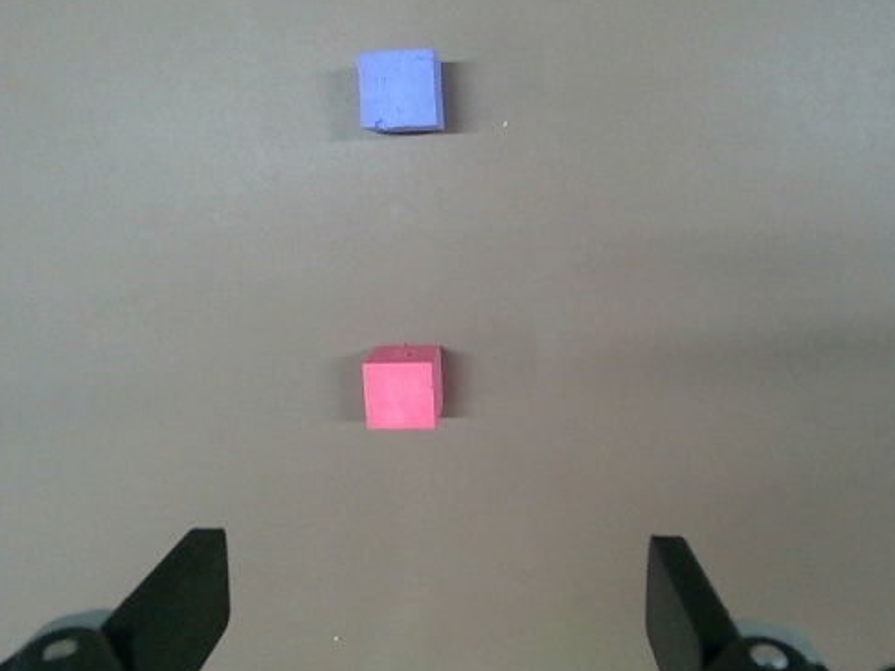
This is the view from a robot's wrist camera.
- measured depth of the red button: Can't see any red button
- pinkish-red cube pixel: (403, 390)
